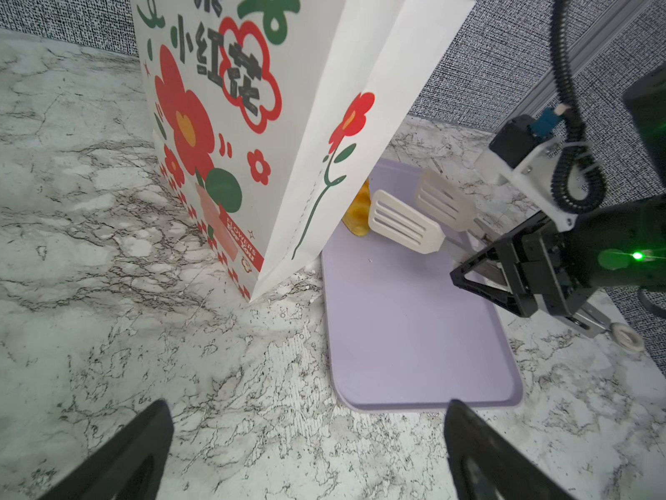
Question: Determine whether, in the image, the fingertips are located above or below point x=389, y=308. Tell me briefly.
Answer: The fingertips appear below point x=389, y=308 in the image.

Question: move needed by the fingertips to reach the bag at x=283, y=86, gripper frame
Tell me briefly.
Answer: Approximately 0.9cm left, 9.6cm up and 9.7cm forward.

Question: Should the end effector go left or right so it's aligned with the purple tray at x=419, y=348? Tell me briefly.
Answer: Right, I think.

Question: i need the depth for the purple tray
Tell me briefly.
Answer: Roughly 35.2cm.

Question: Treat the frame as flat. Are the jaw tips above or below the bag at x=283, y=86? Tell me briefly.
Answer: The jaw tips appear below the bag at x=283, y=86 in the frame.

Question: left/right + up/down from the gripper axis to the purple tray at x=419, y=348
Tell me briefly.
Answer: Move the gripper 14.7cm right and 16.6cm down.

